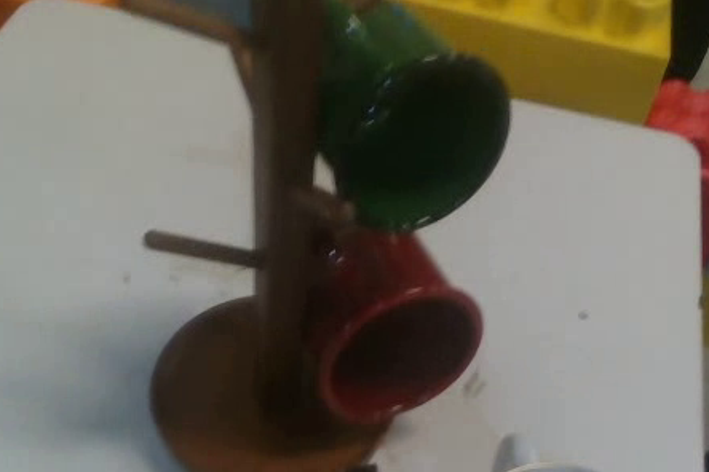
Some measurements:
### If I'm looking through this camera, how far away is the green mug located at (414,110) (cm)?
Approximately 44.4cm

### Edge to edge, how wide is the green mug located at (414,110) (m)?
Approximately 0.088m

